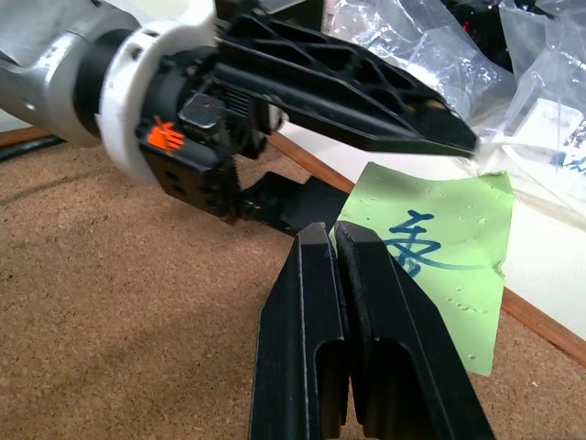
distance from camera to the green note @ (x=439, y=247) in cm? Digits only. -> 11.5
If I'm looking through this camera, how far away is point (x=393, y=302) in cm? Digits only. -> 6.5
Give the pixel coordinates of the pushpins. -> no pushpins in this image
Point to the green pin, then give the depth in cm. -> no green pin in this image
